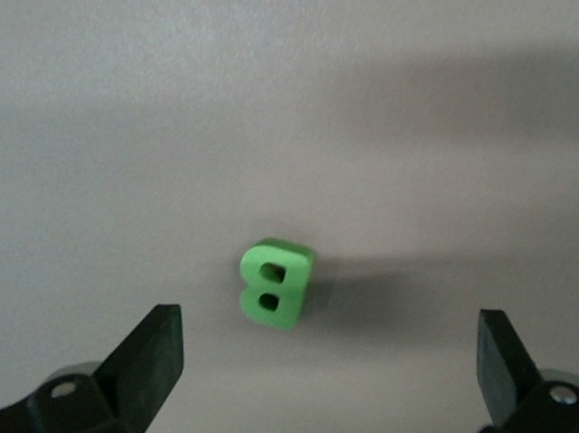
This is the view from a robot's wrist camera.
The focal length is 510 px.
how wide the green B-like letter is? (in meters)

0.025 metres

